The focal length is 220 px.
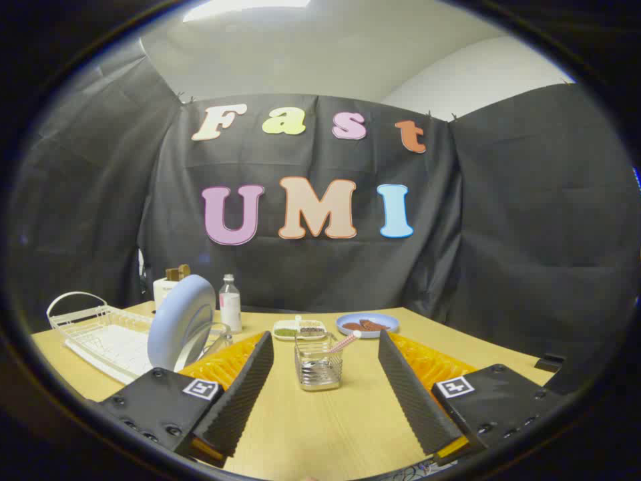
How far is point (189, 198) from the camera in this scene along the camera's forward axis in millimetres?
899

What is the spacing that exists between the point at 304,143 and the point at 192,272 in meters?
0.910

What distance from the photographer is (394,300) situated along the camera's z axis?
97.0cm

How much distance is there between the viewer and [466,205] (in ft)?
3.213

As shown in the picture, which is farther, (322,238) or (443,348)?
(322,238)

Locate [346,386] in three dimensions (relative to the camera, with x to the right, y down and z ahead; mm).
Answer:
(45, 314, 321)

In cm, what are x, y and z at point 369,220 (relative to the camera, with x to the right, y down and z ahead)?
(23.6, -11.4, 103.5)

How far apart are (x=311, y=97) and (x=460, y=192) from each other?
1062 millimetres

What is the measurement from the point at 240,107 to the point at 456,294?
166.2 cm

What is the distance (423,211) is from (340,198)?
1.445 ft

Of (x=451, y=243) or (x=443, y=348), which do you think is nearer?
(x=443, y=348)

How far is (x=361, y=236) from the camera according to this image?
1028 millimetres

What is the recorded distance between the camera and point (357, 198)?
1033mm

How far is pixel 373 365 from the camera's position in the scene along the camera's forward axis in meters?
0.400

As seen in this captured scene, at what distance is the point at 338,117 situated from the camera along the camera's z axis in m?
1.031

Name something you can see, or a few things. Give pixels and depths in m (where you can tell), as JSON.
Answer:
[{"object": "worktop", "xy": [327, 427]}, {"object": "pale blue plate", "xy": [181, 322]}, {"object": "white dish rack", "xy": [99, 334]}, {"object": "basket", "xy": [318, 363], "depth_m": 0.302}]

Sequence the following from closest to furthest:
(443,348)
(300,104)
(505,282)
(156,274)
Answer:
(443,348)
(505,282)
(156,274)
(300,104)

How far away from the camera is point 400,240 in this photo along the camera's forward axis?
103.1 centimetres
